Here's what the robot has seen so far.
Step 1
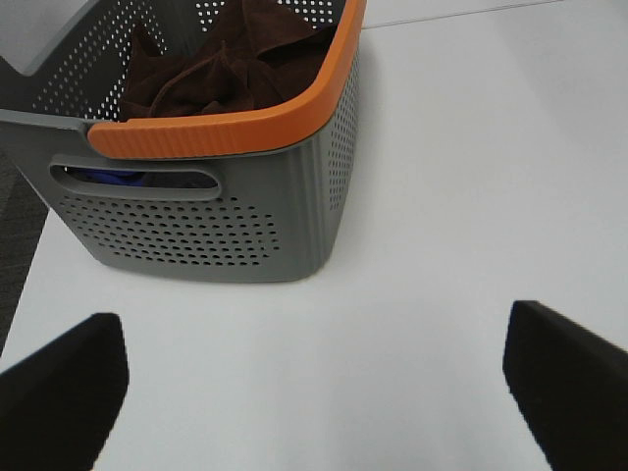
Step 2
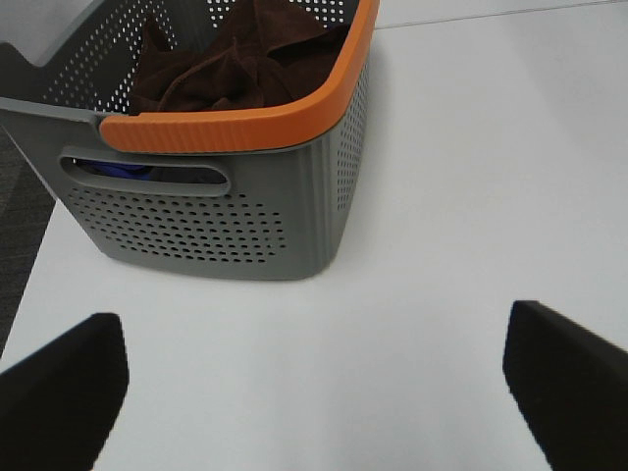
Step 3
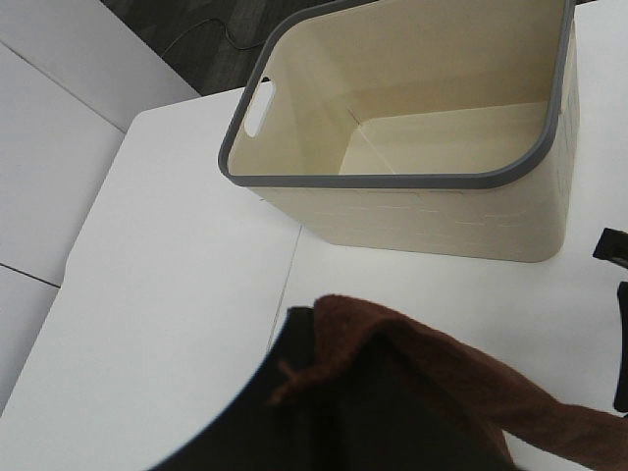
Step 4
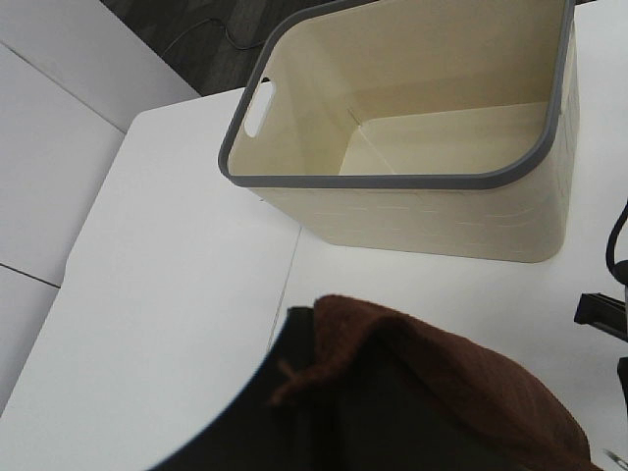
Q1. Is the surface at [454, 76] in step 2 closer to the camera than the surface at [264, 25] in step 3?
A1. yes

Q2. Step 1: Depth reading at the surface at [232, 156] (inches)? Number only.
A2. 11.4

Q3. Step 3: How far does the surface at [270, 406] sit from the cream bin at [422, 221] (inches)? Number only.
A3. 17.5

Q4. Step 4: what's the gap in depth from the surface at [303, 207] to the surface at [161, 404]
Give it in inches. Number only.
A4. 6.0

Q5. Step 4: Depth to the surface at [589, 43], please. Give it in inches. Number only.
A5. 24.3

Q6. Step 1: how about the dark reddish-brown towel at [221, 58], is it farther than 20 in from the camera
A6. no

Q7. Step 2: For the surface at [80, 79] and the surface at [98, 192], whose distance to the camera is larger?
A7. surface at [80, 79]

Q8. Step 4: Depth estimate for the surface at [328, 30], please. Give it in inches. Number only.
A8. 24.8

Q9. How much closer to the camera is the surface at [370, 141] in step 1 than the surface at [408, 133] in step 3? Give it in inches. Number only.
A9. 6.9

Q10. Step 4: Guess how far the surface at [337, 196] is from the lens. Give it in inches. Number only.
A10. 19.8

